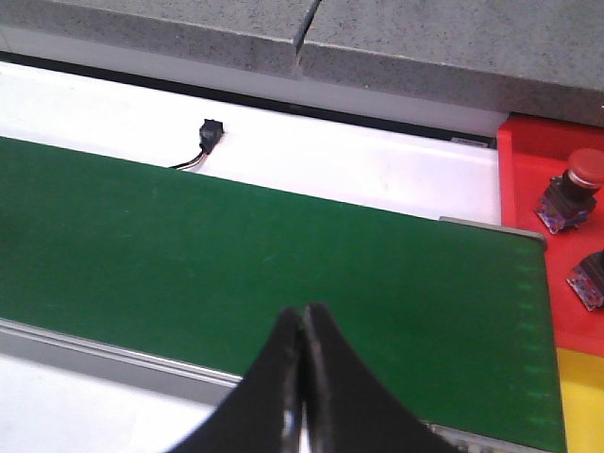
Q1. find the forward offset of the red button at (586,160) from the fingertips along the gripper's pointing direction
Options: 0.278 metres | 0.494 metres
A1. 0.278 metres

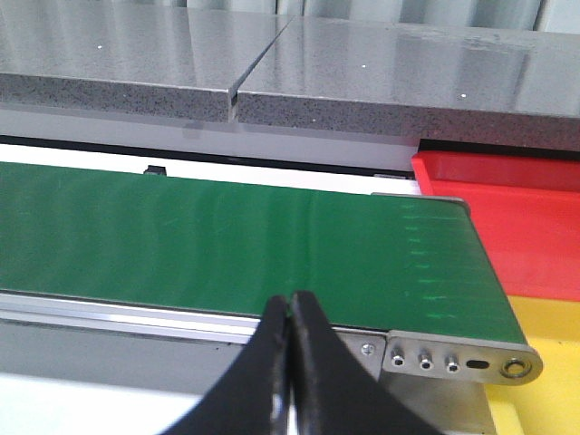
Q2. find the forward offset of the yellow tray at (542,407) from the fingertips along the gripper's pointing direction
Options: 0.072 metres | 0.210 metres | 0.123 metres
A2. 0.123 metres

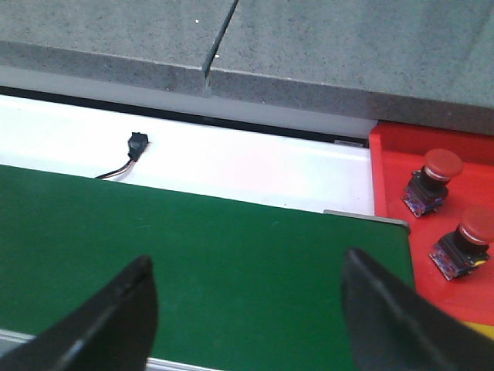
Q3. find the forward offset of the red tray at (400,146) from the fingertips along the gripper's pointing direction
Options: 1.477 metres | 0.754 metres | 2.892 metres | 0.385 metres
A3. 0.385 metres

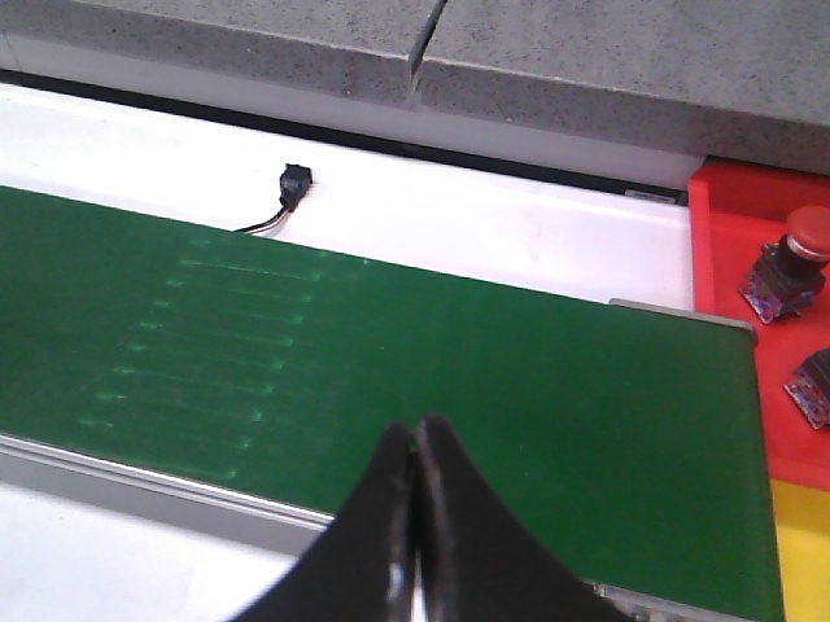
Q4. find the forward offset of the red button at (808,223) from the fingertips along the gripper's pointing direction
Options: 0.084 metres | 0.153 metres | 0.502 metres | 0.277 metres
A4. 0.277 metres

